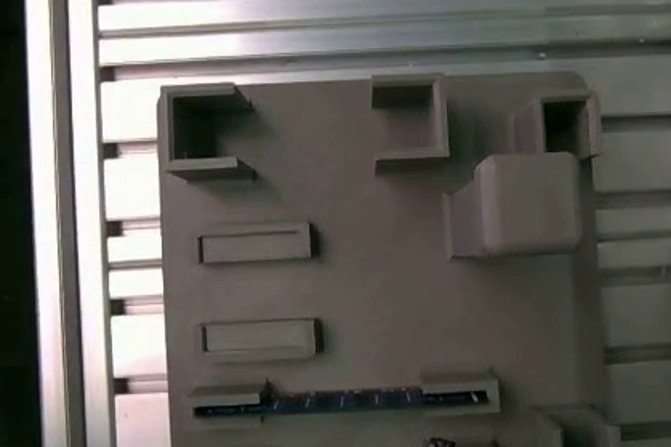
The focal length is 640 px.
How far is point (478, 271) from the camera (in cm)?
31.7
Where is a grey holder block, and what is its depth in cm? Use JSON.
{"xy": [516, 207], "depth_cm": 17.9}
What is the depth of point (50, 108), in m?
0.322
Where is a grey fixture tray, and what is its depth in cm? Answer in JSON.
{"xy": [381, 244], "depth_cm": 31.6}
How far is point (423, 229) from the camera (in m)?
0.317
